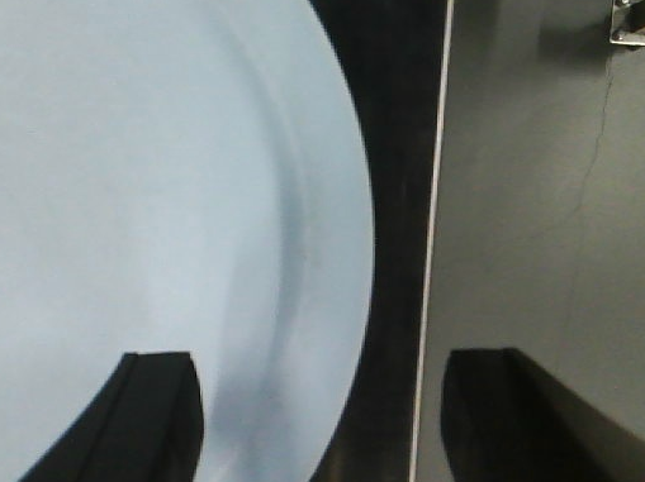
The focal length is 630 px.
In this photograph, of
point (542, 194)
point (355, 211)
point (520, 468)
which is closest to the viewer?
point (520, 468)

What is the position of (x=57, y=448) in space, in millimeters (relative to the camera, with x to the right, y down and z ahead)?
(-35, 28, 84)

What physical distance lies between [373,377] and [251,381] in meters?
0.030

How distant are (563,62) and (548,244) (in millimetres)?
262

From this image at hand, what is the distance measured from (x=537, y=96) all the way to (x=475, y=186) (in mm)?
154

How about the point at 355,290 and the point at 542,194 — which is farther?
the point at 542,194

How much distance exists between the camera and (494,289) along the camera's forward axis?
933mm

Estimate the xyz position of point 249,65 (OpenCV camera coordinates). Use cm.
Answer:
(-1.8, -4.2, 14.9)

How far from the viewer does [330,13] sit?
0.501 ft

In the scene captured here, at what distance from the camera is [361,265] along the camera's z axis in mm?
139

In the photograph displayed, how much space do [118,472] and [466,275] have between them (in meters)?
0.878

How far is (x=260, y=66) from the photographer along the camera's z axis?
5.82 inches

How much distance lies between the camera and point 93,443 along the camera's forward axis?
0.085m

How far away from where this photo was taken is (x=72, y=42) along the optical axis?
146mm

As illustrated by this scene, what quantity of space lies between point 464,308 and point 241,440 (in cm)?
81.4

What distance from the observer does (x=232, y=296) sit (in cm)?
15.3

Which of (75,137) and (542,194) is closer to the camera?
(75,137)

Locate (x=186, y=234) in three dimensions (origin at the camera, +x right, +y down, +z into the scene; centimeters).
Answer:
(-3.3, -0.2, 15.2)

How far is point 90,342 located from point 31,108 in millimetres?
57

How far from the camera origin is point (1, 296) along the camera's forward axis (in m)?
0.150

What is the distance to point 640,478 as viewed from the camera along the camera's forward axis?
0.076m

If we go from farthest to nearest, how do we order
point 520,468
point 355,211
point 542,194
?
point 542,194, point 355,211, point 520,468

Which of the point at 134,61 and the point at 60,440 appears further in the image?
the point at 134,61
